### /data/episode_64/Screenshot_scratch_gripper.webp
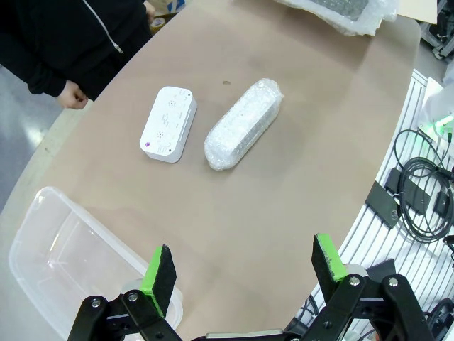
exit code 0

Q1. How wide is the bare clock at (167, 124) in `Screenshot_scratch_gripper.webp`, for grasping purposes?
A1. 8.0 cm

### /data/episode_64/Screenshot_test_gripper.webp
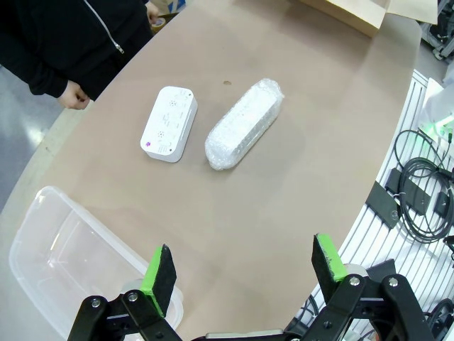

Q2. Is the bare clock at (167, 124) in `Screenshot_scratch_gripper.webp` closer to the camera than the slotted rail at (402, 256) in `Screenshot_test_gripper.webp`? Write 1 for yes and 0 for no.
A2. 1

